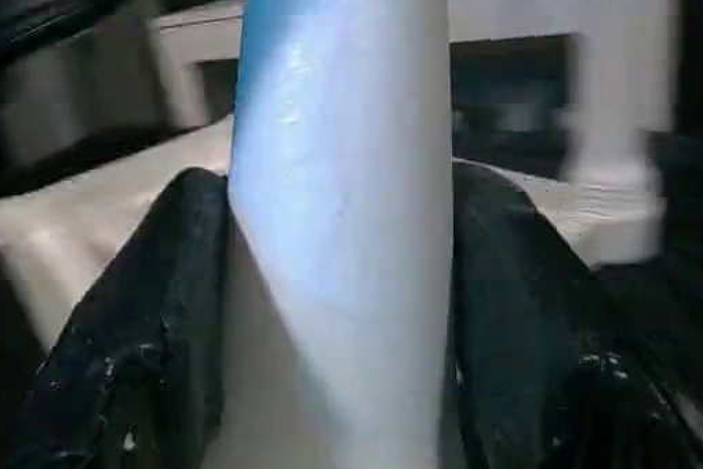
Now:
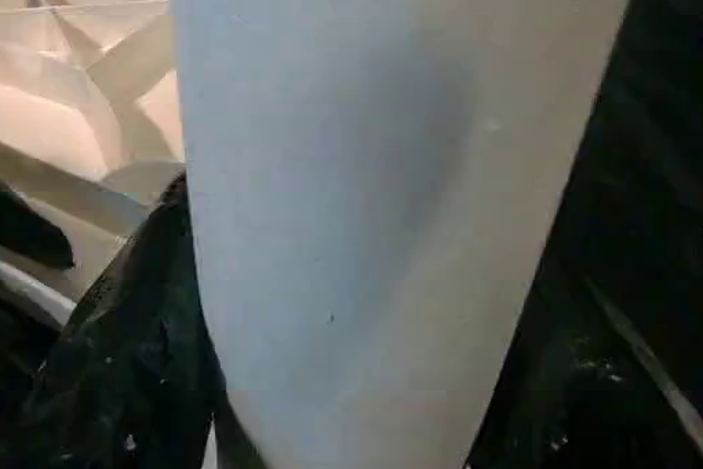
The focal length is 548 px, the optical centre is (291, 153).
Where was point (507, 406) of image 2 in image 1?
on the gripper
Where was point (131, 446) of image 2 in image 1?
on the gripper
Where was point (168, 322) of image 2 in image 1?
on the gripper
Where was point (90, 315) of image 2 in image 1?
on the gripper
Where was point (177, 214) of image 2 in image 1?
on the gripper
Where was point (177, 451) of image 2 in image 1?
on the gripper
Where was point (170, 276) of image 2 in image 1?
on the gripper
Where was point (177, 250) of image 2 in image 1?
on the gripper
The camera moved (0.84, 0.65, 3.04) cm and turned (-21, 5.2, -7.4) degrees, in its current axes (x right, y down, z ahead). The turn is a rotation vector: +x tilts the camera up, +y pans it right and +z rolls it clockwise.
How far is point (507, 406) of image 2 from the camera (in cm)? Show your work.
Match in image 1: it moves with the camera, so can't triangulate
Estimated depth ~ 6.9 cm
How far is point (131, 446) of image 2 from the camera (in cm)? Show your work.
Match in image 1: it moves with the camera, so can't triangulate
Estimated depth ~ 5.7 cm
